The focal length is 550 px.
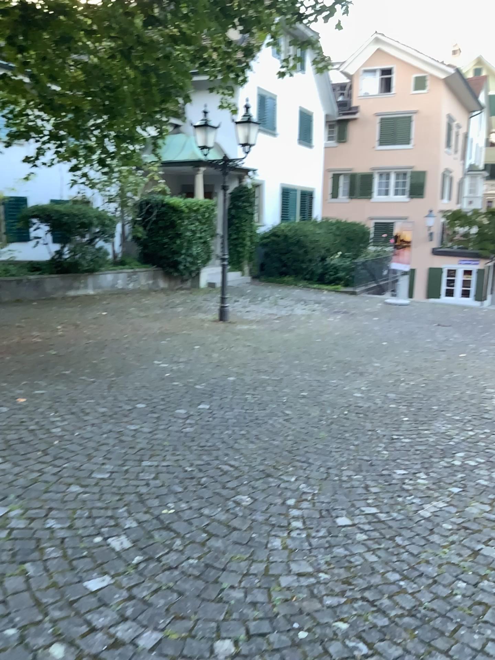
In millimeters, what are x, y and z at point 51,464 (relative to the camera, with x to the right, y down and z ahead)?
(-1177, 854, 3334)

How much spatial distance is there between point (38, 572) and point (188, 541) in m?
0.65

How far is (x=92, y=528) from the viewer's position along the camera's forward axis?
2604 mm

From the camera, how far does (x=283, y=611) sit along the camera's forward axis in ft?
6.86

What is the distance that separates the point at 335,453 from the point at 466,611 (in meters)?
1.72

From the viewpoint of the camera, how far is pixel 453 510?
3.01 m

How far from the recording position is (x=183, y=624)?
2.00m

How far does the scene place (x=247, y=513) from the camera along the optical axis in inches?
113

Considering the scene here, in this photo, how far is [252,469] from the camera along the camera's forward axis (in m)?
3.47

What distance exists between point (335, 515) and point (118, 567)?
1147 mm

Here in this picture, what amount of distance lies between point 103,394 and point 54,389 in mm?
444

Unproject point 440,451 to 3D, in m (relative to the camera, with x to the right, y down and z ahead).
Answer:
(1.39, 0.92, 3.96)

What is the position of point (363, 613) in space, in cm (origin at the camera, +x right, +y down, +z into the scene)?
(44, 110, 209)

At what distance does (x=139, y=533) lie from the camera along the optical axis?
8.49 ft

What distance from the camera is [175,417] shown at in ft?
14.5

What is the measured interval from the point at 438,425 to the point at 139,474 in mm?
2575

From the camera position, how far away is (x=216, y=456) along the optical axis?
12.0 feet
